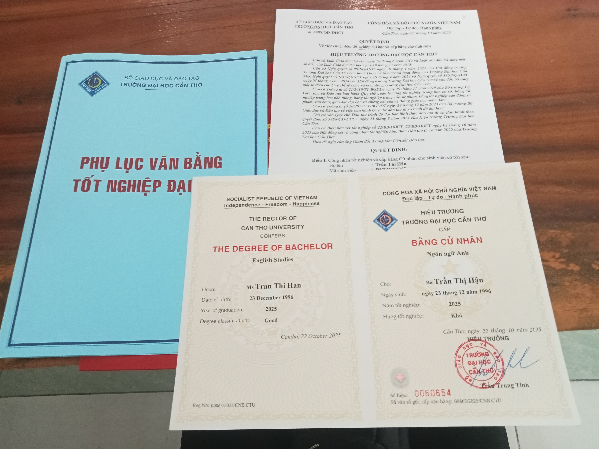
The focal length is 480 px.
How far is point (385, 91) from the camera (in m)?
0.445
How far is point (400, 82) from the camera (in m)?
0.445
